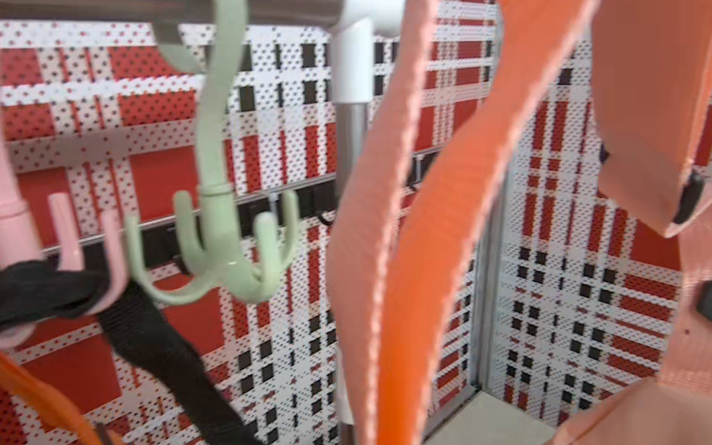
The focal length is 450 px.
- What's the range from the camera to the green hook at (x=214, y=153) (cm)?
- I'd estimate 19.5 centimetres.
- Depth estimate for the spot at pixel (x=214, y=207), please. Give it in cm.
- Around 19.7 centimetres.
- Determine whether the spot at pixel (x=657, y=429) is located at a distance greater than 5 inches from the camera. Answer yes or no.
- Yes
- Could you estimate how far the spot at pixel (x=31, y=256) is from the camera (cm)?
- About 14.5 centimetres.
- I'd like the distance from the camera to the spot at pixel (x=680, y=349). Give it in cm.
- Approximately 22.5 centimetres.
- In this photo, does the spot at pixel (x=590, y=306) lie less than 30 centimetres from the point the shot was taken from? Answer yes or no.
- No
